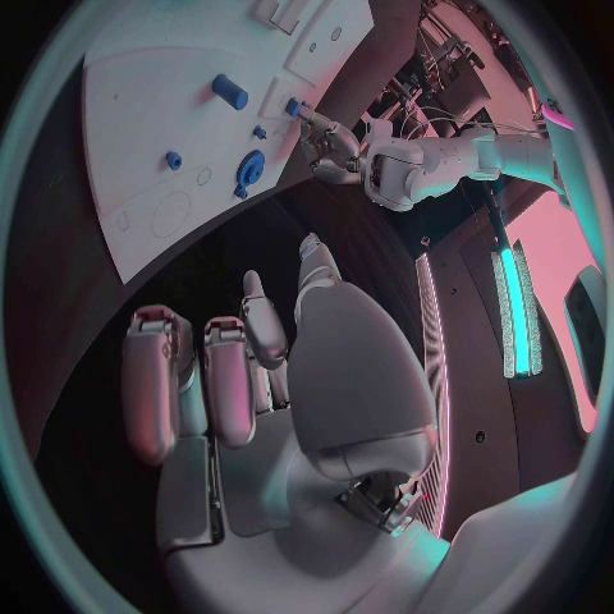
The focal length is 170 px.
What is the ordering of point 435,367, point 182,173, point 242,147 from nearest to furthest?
point 182,173 < point 242,147 < point 435,367

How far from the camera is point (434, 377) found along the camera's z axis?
70.65 inches

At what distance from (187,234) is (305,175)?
0.495 m

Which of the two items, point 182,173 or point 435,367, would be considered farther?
point 435,367

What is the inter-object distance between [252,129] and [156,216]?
169 mm

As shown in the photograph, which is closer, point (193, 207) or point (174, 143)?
point (174, 143)

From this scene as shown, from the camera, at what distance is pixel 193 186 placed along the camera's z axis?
0.188 meters

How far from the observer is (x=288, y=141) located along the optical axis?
308 millimetres

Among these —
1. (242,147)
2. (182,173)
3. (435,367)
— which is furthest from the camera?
(435,367)

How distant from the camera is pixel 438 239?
2726 millimetres

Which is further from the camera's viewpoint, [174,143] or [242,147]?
[242,147]

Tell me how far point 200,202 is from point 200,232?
0.282ft

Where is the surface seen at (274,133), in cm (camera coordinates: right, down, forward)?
(-5.1, -25.1, 25.0)

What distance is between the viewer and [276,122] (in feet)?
0.751

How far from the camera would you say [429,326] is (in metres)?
2.203

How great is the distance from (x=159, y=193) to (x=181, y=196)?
38 millimetres

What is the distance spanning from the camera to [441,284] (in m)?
2.381

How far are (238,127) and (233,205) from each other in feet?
0.511

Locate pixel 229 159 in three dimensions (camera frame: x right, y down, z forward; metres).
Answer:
(-0.110, -0.179, 0.212)

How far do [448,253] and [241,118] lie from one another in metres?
3.687

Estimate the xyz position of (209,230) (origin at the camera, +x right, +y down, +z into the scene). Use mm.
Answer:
(-195, -127, 318)

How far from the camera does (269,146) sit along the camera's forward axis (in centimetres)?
27.0

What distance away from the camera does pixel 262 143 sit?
0.249 metres
